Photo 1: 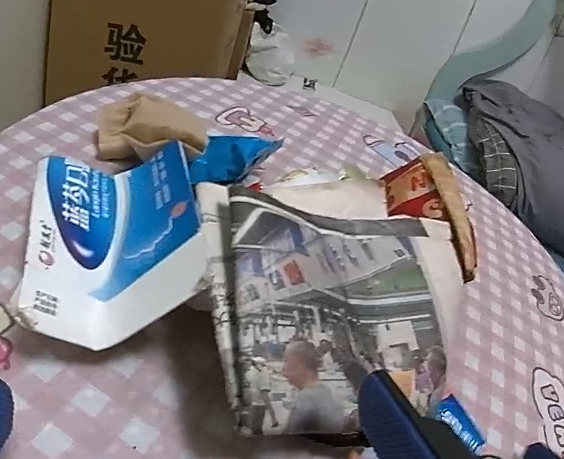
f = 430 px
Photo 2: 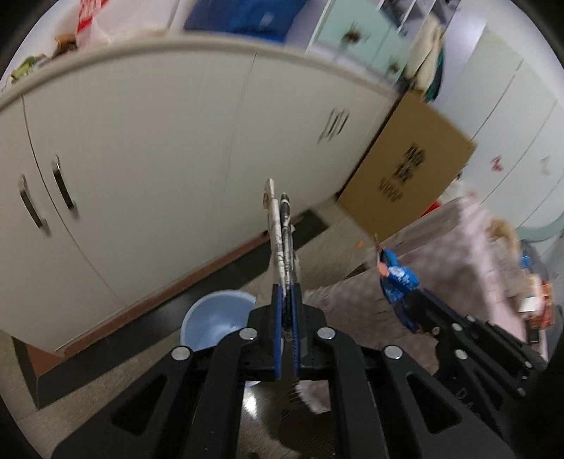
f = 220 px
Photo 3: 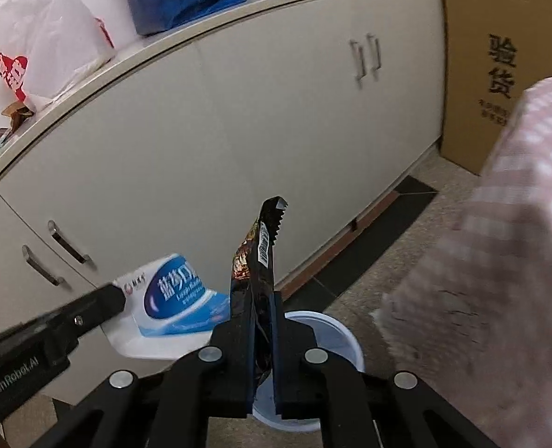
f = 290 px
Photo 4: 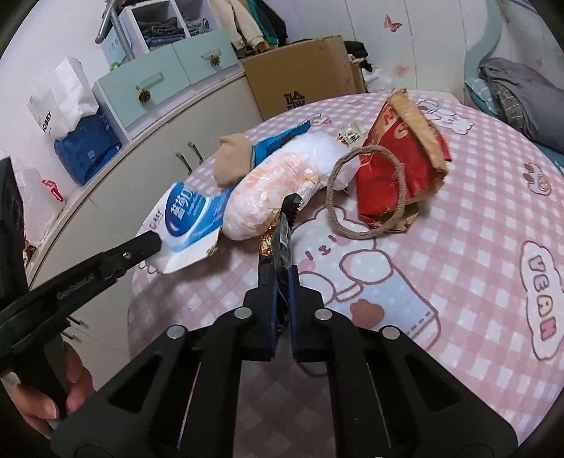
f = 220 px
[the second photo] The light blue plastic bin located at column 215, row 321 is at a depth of 63.3 centimeters.
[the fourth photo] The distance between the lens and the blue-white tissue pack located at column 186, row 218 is 17.1 centimeters.
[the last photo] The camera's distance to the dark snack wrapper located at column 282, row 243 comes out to 13.1 centimeters.
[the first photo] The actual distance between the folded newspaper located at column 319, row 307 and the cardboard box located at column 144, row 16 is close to 95.9 centimeters.
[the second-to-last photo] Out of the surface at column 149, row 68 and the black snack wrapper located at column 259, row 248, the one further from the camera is the surface at column 149, row 68.
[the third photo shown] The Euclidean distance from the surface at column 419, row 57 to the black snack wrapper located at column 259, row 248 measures 92.2 centimeters.
